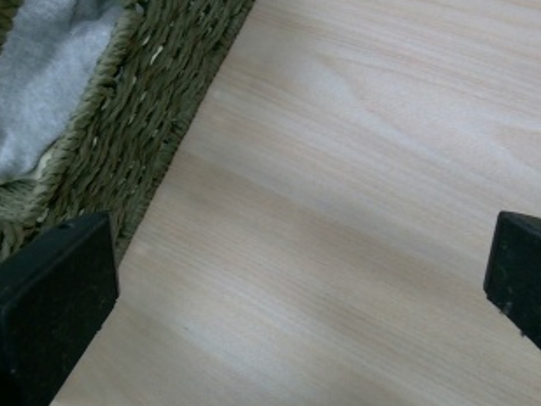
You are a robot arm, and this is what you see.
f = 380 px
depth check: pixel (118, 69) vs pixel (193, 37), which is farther pixel (193, 37)
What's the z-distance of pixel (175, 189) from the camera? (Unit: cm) 19.0
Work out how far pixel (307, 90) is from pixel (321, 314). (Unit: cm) 10.4
